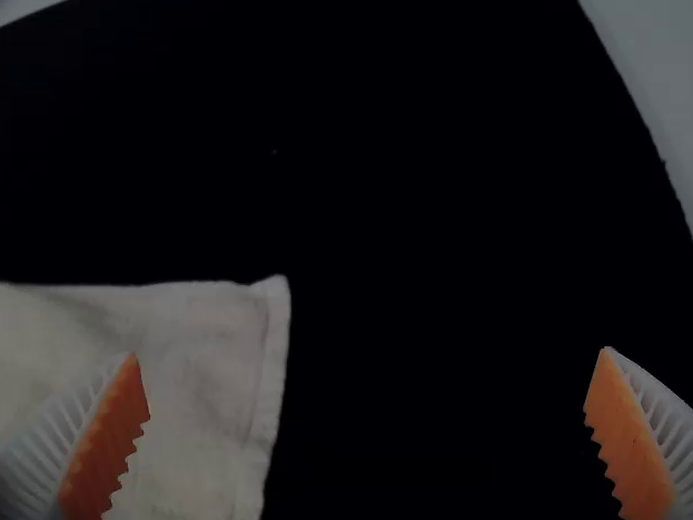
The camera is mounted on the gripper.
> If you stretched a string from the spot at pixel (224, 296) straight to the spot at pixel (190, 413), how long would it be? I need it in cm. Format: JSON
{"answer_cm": 7.3}
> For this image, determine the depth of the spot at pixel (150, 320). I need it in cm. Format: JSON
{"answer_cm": 33.3}
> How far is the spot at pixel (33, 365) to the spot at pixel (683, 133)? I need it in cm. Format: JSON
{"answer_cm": 46.5}
